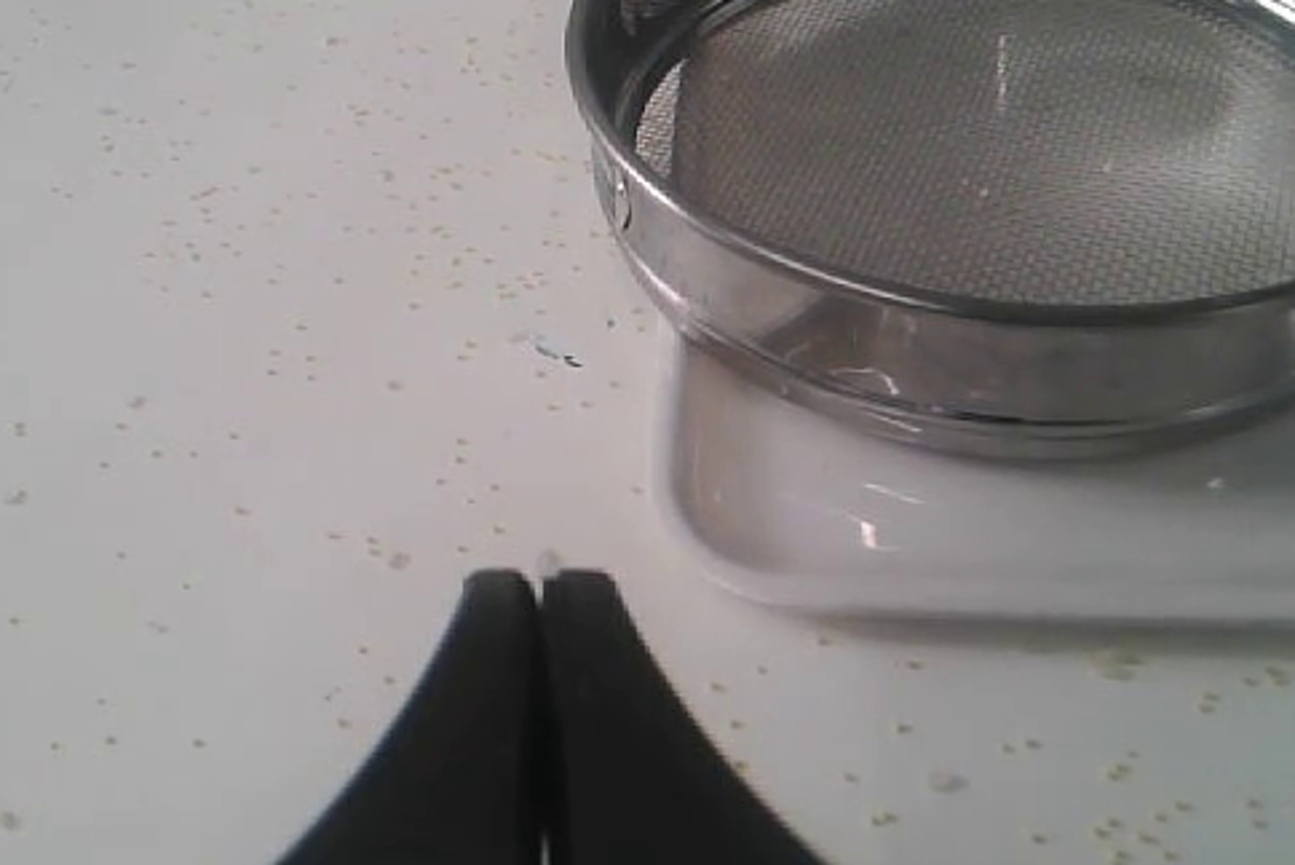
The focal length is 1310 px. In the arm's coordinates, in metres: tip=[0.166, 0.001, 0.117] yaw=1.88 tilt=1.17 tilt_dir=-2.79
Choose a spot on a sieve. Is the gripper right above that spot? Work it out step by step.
Sieve: at (983, 105)
Where the gripper would land: below the picture
Error right in the picture ≈ 0.109 m
Error up in the picture ≈ 0.222 m
Picture right, in the arm's axes = (cos(yaw), sin(yaw)) = (cos(1.88), sin(1.88)) = (-0.304, 0.953)
Picture up, in the arm's axes = (-sin(yaw), cos(yaw)) = (-0.953, -0.304)
Move = error right × picture right + error up × picture up = 0.109 × (-0.304, 0.953) + 0.222 × (-0.953, -0.304) = (-0.245, 0.036) m
Target = tip + move = (0.166, 0.001) + (-0.245, 0.036) = (-0.079, 0.037) m
Length of the move = √((-0.245)² + 0.036²) = 0.248 m
Lined up (within 0.02 m)? 0.248 ≥ 0.02, so no
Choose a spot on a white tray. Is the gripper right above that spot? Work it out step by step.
White tray: at (1250, 528)
Where the gripper would land: below the picture
Error right in the picture ≈ 0.131 m
Error up in the picture ≈ 0.097 m
Picture right, in the arm's axes = (cos(yaw), sin(yaw)) = (cos(1.88), sin(1.88)) = (-0.304, 0.953)
Picture up, in the arm's axes = (-sin(yaw), cos(yaw)) = (-0.953, -0.304)
Move = error right × picture right + error up × picture up = 0.131 × (-0.304, 0.953) + 0.097 × (-0.953, -0.304) = (-0.132, 0.095) m
Target = tip + move = (0.166, 0.001) + (-0.132, 0.095) = (0.034, 0.096) m
Length of the move = √((-0.132)² + 0.095²) = 0.163 m
Lined up (within 0.02 m)? 0.163 ≥ 0.02, so no
